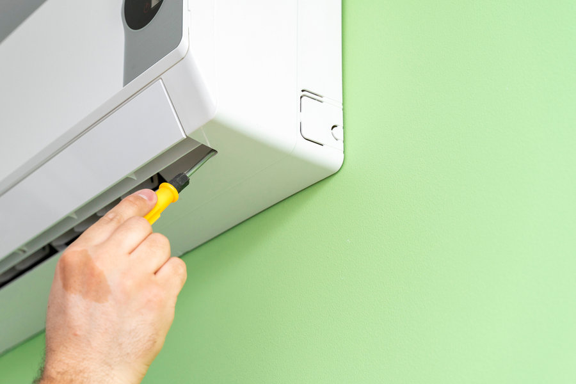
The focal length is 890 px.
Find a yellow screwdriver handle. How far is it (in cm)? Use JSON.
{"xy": [162, 201], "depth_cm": 91.1}
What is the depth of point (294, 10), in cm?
103.9
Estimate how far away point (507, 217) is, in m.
0.870
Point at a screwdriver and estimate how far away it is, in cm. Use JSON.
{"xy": [174, 189], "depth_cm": 92.4}
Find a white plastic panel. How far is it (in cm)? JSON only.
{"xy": [321, 123], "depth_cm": 103.0}
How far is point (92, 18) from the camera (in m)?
1.080
